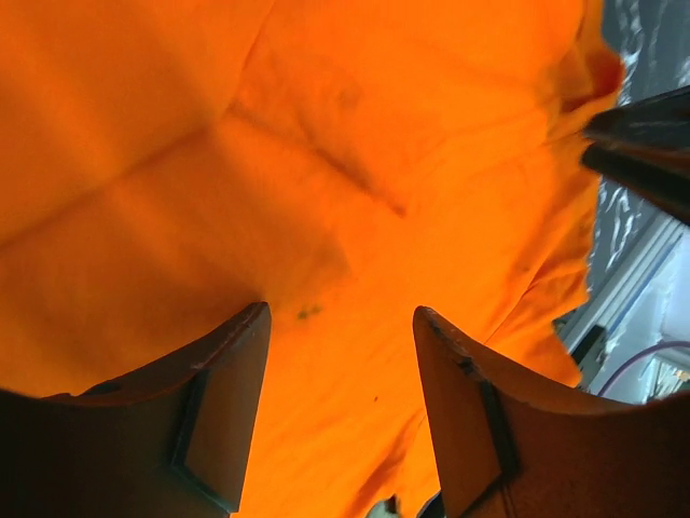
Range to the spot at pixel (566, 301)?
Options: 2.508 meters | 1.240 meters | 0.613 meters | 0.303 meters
0.303 meters
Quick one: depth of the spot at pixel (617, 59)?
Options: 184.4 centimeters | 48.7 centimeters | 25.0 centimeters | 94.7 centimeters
25.0 centimeters
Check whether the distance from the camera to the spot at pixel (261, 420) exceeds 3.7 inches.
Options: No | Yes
Yes
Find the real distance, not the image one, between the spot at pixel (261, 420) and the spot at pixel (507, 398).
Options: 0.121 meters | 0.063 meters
0.121 meters
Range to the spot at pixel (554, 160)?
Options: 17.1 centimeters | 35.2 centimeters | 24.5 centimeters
24.5 centimeters
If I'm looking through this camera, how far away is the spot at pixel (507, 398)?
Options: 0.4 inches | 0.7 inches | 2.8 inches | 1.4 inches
2.8 inches
